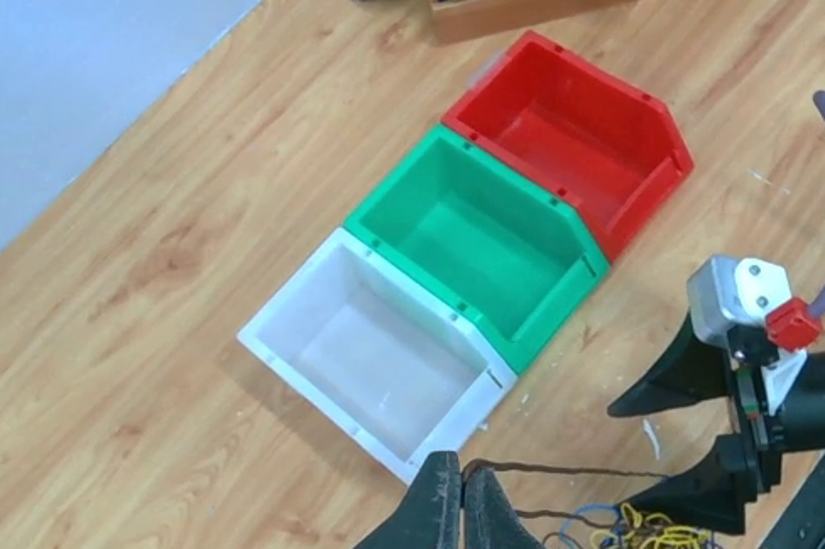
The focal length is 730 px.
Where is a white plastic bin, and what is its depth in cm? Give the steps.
Location: (374, 350)
Opposite edges: (290, 278), (470, 431)
Apparent size = √((470 - 290)² + (431 - 278)²) = 236 px
Real size ≈ 18.4 cm
Distance = focal length × real size / apparent size = 730 × 18.4 / 236 = 56.9 cm
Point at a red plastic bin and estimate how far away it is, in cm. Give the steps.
Location: (568, 125)
Opposite edges: (496, 66), (661, 203)
Apparent size = √((661 - 496)² + (203 - 66)²) = 214 px
Real size ≈ 18.1 cm
Distance = focal length × real size / apparent size = 730 × 18.1 / 214 = 61.7 cm
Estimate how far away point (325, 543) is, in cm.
58.1
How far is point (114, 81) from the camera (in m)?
0.692
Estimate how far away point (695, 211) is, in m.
0.641
